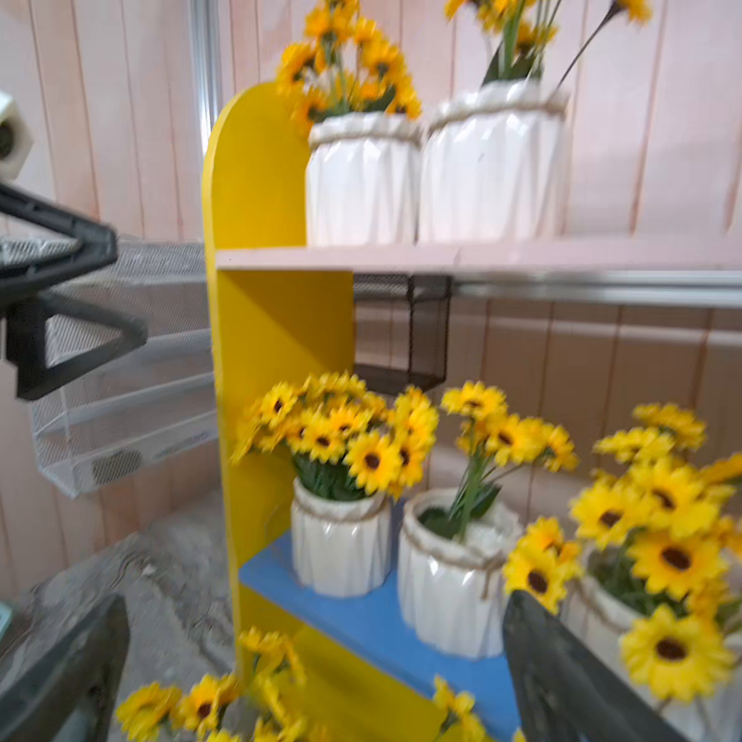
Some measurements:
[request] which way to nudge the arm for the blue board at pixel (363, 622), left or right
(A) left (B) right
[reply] B
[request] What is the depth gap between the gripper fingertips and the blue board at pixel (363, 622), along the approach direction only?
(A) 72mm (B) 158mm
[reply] B
